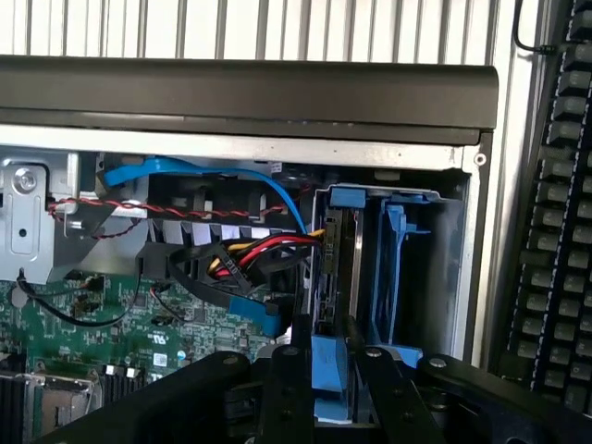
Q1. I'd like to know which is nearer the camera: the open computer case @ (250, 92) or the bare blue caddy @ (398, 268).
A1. The open computer case.

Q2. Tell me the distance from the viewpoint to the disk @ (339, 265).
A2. About 18.1 cm.

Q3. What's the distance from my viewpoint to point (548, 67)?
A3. About 29.7 cm.

